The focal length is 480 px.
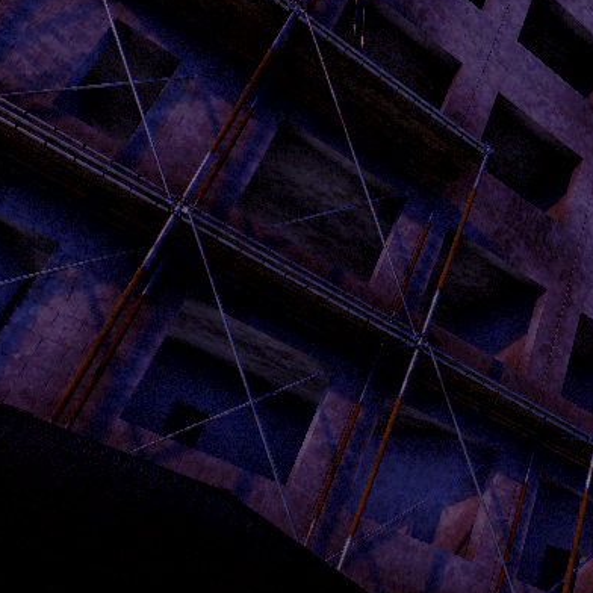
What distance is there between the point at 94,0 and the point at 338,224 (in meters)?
6.74

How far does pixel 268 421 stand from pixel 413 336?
32.2 feet

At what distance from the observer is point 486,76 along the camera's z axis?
11.7 m

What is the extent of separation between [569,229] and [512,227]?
1830mm

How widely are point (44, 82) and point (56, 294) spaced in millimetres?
3445

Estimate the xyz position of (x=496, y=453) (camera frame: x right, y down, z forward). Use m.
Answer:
(4.21, 3.30, 9.48)

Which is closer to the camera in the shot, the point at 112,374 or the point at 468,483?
the point at 112,374

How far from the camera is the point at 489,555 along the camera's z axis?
8.65m

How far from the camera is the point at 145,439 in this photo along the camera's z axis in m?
7.58

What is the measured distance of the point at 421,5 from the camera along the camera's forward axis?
11577 mm

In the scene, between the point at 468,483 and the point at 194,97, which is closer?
the point at 194,97

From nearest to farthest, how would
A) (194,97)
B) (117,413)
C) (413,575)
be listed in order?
1. (117,413)
2. (413,575)
3. (194,97)

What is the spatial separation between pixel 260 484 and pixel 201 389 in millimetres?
8288

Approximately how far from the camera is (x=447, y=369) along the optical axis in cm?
814

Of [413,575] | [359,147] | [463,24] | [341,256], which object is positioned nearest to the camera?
[413,575]

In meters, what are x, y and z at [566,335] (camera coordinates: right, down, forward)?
(6.29, 0.90, 10.56)

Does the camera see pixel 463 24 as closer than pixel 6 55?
No

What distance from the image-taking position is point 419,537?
11061 millimetres

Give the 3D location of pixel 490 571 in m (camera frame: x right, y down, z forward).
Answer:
(3.78, 5.36, 8.58)

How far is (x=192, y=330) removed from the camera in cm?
1283

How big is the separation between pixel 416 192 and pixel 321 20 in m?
4.01

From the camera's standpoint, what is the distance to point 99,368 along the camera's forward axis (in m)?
7.43

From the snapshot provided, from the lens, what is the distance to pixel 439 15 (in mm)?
11687
